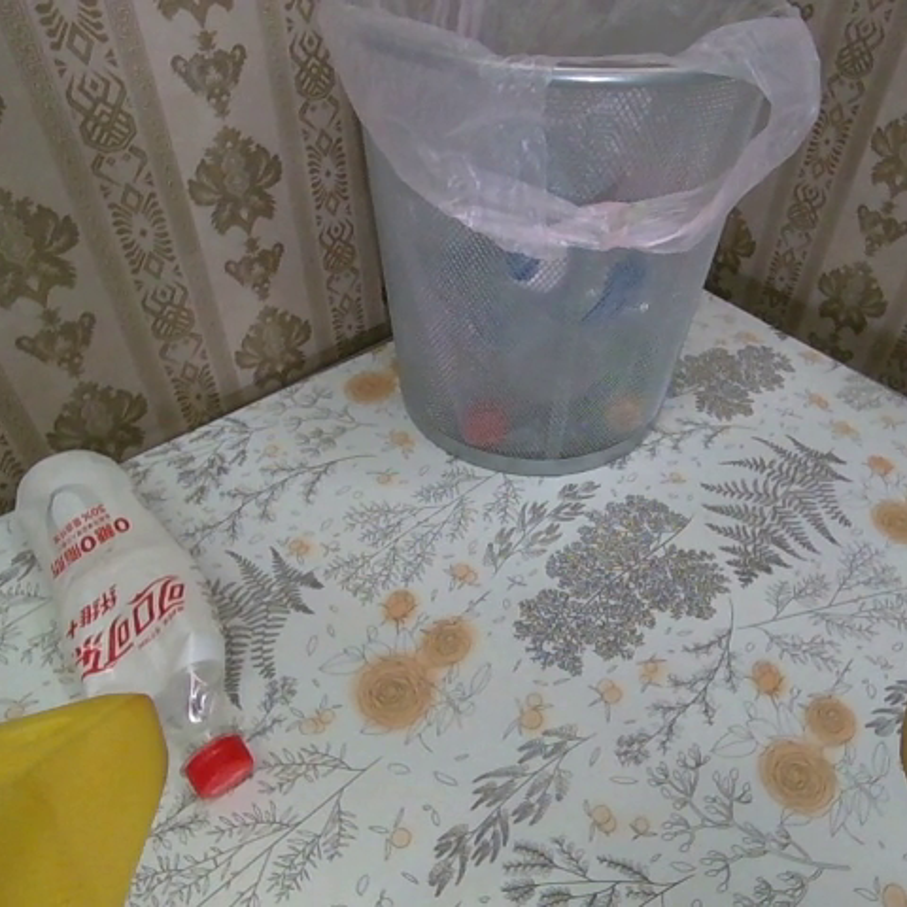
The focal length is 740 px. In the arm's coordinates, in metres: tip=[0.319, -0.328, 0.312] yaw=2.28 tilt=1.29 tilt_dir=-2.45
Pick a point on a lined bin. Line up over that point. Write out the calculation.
Lined bin: at (554, 405)
Where the gripper would land: below the image
Gap right in the image ≈ 0.034 m
Gap up in the image ≈ 0.337 m
Image right, in the arm's axes = (cos(yaw), sin(yaw)) = (cos(2.28), sin(2.28)) = (-0.651, 0.759)
Image up, in the arm's axes = (-sin(yaw), cos(yaw)) = (-0.759, -0.651)
Move = gap right × image right + gap up × image up = 0.034 × (-0.651, 0.759) + 0.337 × (-0.759, -0.651) = (-0.278, -0.194) m
Goal = tip + move = (0.319, -0.328) + (-0.278, -0.194) = (0.041, -0.522) m
Length of the move = √((-0.278)² + (-0.194)²) = 0.339 m
Lined up before moving (within 0.02 m)? 0.339 ≥ 0.02, so no
